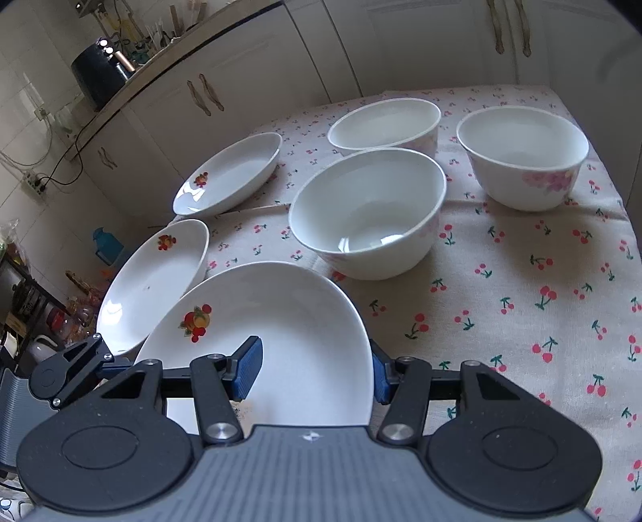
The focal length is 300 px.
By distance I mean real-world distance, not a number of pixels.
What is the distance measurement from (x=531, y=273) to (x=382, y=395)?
0.142m

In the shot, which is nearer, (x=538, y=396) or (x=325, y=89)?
(x=538, y=396)

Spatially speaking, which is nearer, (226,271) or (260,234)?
(226,271)

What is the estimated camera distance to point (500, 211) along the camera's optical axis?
19.5 cm

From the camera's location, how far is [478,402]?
62 mm

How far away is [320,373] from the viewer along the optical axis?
146 mm

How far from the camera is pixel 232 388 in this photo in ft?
0.301

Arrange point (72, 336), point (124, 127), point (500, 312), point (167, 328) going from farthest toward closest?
point (72, 336)
point (124, 127)
point (167, 328)
point (500, 312)

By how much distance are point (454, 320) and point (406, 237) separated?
61 mm

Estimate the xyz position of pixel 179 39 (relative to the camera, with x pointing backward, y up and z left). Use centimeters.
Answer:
(-55.4, 63.2, 35.0)

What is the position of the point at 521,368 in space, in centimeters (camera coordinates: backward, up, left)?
(-12.8, -5.0, -11.5)

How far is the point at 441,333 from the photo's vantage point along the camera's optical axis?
164 mm

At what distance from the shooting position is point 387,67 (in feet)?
1.771

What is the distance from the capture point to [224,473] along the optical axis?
44mm

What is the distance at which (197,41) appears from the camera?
1.833 ft

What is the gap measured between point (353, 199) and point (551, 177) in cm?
15.6

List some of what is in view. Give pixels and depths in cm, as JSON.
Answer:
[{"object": "tablecloth", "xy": [521, 289], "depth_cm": 15.4}]

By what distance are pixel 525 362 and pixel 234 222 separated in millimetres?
324
